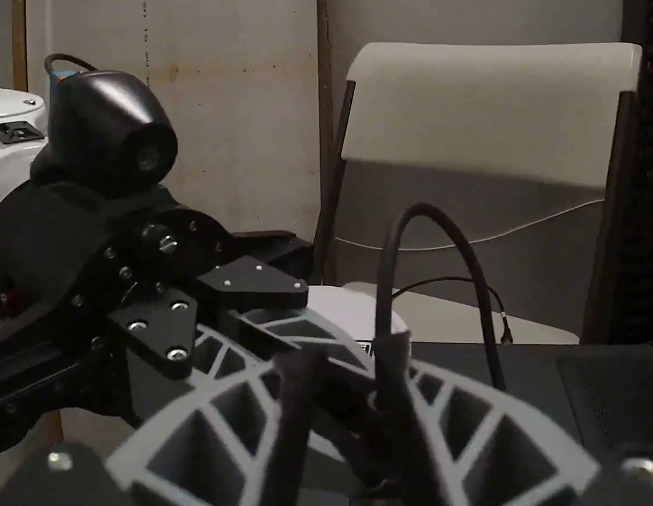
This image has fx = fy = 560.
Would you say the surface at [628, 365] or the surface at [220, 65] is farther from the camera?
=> The surface at [220, 65].
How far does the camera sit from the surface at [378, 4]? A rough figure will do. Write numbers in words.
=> One thousand sixty millimetres.
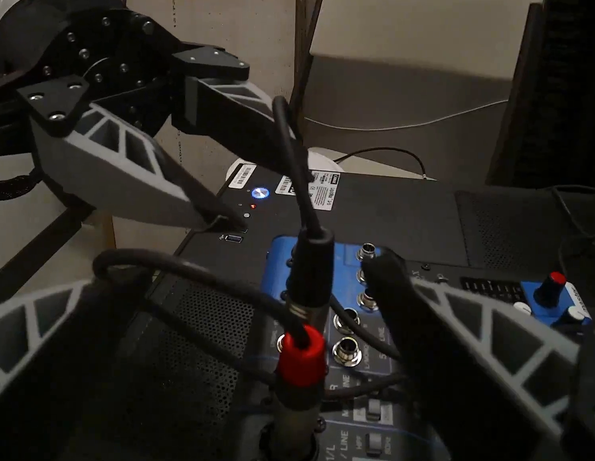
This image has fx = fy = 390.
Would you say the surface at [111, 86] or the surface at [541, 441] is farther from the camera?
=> The surface at [111, 86].
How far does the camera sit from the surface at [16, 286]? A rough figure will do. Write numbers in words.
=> One thousand one hundred twenty-eight millimetres.
